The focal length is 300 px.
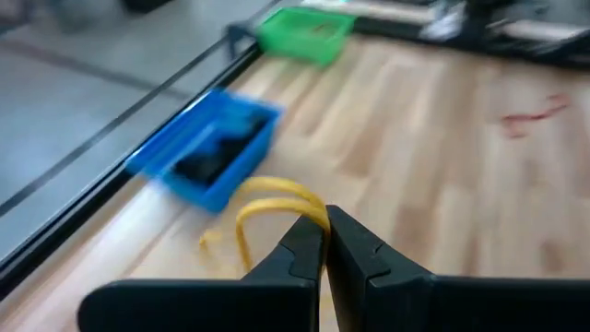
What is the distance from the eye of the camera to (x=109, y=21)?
115.06 inches

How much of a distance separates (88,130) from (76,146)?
5.32 inches

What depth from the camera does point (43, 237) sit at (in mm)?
304

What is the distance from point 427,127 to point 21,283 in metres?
0.509

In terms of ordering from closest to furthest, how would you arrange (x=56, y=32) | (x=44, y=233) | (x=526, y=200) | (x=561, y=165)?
1. (x=44, y=233)
2. (x=526, y=200)
3. (x=561, y=165)
4. (x=56, y=32)

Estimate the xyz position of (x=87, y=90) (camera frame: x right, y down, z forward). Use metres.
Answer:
(-1.512, -0.560, 2.129)

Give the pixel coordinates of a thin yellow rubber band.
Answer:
[267,207]

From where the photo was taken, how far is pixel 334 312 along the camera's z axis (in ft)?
0.876

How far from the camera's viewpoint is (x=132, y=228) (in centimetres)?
33.1

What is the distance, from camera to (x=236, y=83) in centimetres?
52.2

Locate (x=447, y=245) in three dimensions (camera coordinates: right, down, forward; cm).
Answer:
(15.5, 7.9, 30.5)

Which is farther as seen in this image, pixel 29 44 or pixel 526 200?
pixel 29 44

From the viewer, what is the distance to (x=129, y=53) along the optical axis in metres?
2.473

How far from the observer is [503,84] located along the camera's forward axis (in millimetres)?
494

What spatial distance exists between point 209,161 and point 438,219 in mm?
270

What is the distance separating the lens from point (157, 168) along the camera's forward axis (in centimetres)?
35.4

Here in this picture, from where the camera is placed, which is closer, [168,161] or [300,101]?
[168,161]

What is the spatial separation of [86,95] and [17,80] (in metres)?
0.663
